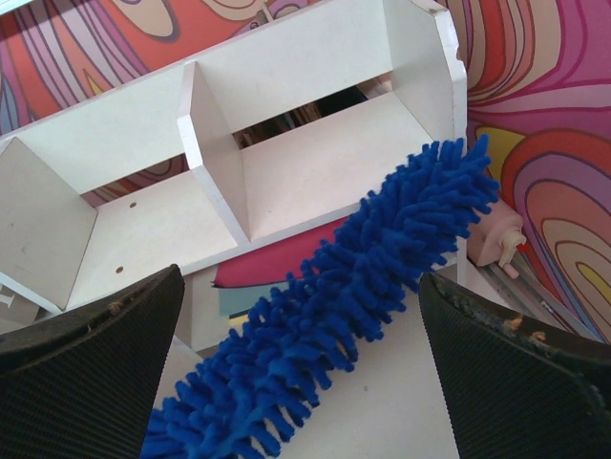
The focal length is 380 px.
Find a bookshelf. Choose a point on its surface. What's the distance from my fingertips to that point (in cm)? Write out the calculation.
Where the fingertips would meet: pixel (300, 277), depth ≈ 14.9 cm
Bookshelf: pixel (239, 201), depth ≈ 33.4 cm
Forward = object depth - fingertip depth = 33.4 - 14.9 = 18.5 cm
Right of the fingertips ≈ -5.6 cm
Down from the fingertips ≈ -4.6 cm
Straight-line distance = √(forward² + right² + down²) = √(18.5² + (-5.6)² + (-4.6)²) = 19.9 cm
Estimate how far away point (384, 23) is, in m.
0.351
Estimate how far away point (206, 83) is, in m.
0.352
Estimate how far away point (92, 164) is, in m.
0.396
